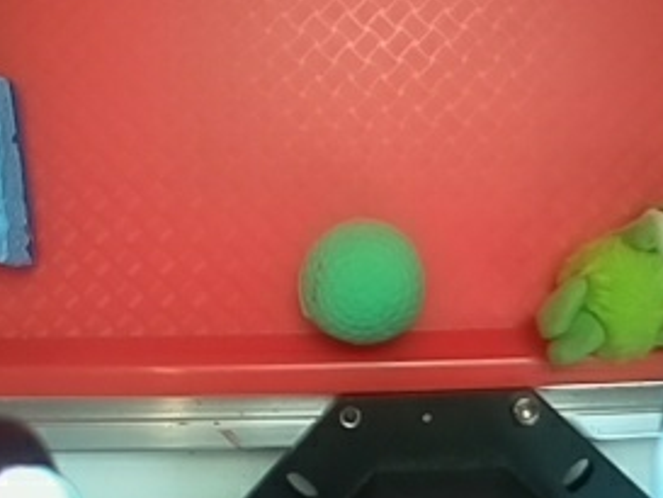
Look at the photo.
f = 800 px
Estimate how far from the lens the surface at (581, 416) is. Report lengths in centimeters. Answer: ~28.6 cm
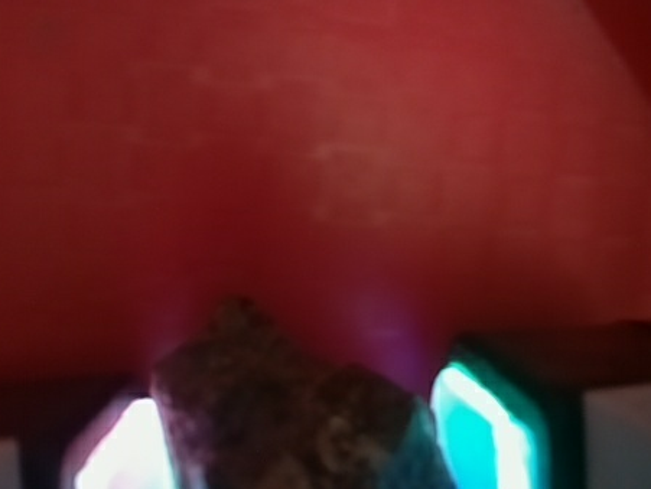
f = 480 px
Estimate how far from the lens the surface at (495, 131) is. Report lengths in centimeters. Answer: ~6.8 cm
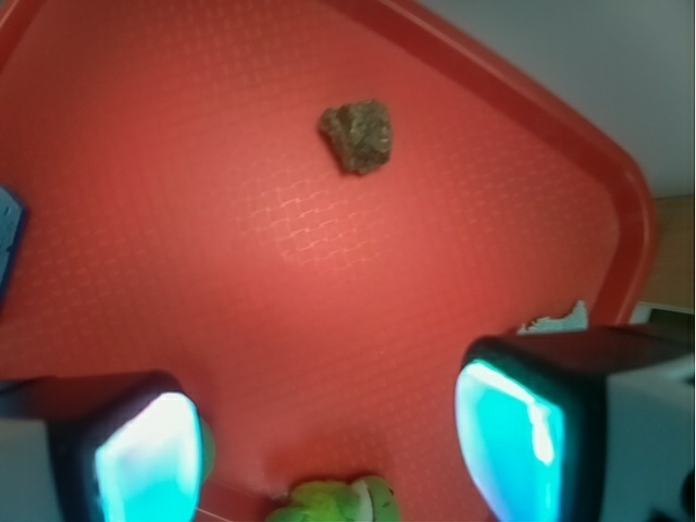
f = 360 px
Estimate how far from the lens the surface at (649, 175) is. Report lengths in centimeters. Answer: ~21.7 cm
